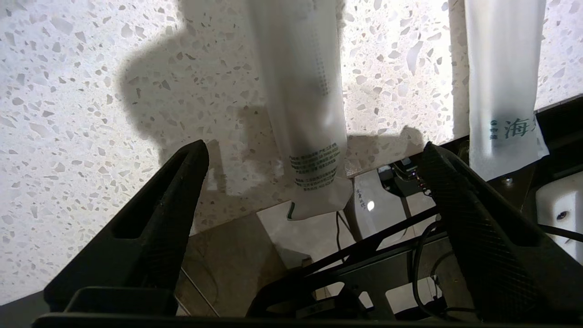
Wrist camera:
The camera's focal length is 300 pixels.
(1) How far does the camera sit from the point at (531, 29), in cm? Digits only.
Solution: 10.8
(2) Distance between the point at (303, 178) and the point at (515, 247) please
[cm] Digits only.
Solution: 7.6
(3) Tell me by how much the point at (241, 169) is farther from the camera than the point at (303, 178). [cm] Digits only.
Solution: 2.1
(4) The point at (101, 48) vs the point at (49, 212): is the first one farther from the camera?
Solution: No
